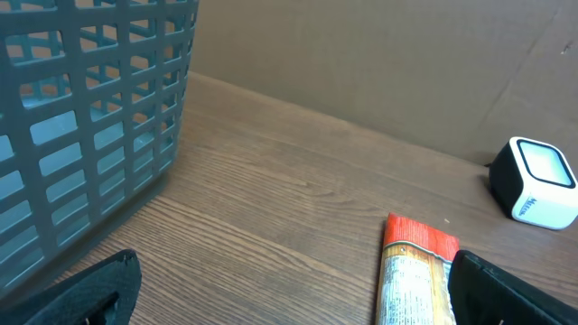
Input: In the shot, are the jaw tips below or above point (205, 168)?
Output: below
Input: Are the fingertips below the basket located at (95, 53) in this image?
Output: yes
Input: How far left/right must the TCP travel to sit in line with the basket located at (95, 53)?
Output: left 11.5 cm
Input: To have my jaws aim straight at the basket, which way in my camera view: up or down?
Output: up
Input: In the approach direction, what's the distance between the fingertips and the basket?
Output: around 11.2 cm
